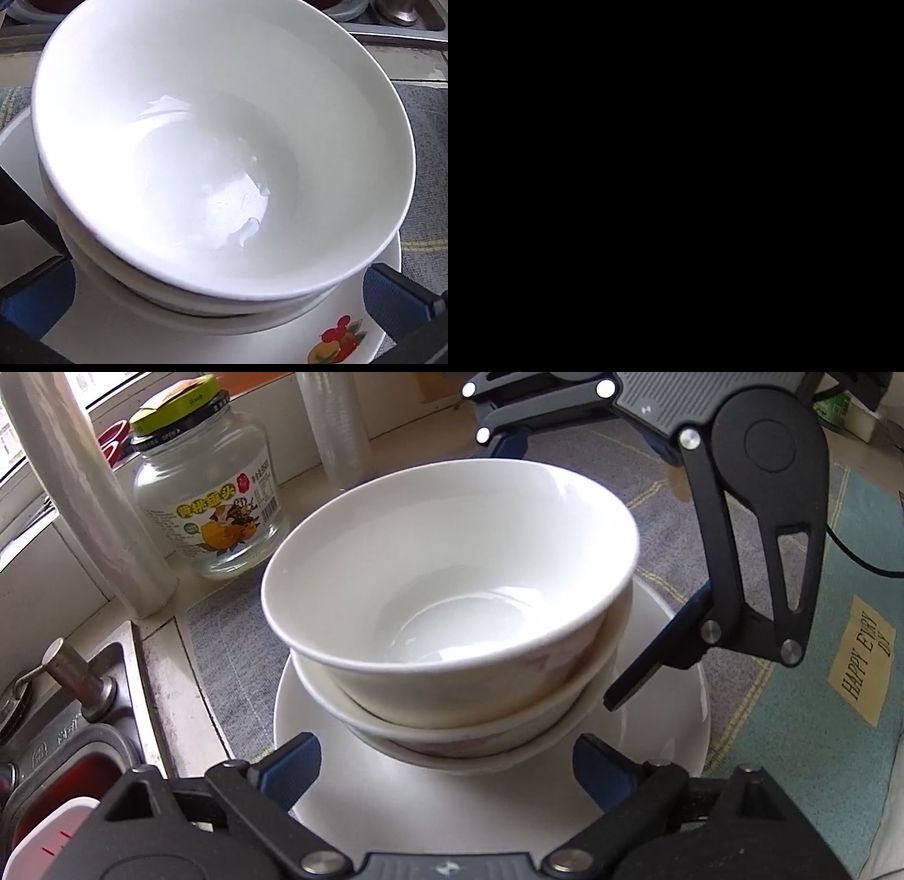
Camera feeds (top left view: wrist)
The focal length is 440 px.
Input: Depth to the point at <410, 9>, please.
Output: 351 mm
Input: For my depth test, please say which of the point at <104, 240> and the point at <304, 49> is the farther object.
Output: the point at <304, 49>
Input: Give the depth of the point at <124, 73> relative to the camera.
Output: 126 mm
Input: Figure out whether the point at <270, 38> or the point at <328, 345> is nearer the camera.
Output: the point at <270, 38>
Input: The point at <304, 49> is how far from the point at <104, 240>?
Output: 91 mm
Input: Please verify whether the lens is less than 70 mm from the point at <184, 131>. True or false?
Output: false
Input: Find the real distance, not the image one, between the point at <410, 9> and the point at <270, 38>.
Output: 280 mm
